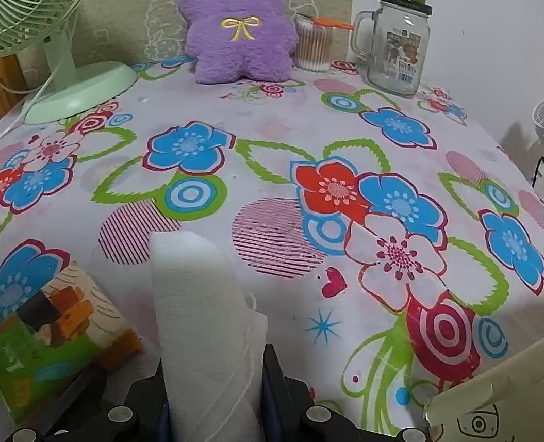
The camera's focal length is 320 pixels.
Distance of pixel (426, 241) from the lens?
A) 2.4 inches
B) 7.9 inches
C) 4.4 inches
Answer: B
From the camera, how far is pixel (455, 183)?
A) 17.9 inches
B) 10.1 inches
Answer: B
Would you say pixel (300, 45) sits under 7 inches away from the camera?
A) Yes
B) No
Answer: B
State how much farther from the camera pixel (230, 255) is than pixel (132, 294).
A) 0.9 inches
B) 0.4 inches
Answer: A
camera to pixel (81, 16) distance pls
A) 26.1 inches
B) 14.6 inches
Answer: B
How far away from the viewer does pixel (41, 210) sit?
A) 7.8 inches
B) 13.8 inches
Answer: A
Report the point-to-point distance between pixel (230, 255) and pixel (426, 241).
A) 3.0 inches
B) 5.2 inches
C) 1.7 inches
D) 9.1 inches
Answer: B
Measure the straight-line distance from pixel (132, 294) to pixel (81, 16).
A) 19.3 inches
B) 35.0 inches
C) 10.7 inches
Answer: A
